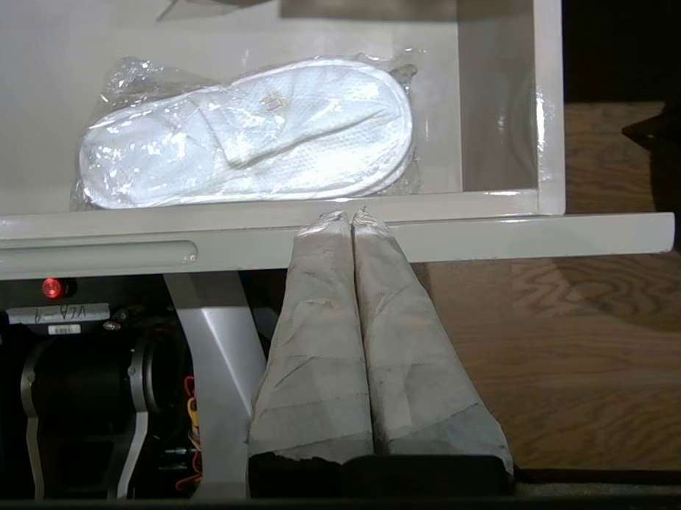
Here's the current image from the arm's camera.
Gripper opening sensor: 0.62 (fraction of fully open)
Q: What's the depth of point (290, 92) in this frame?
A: approximately 365 mm
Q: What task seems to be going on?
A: Opening or closing a drawer
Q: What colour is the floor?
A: The floor is brown.
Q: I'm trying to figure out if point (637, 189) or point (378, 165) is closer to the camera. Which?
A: point (378, 165)
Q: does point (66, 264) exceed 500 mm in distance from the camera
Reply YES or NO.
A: NO
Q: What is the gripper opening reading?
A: The gripper opening reads 0.62 of fully open.
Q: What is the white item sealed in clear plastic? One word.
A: Slippers
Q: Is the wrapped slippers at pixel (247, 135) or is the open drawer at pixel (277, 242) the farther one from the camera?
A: the wrapped slippers
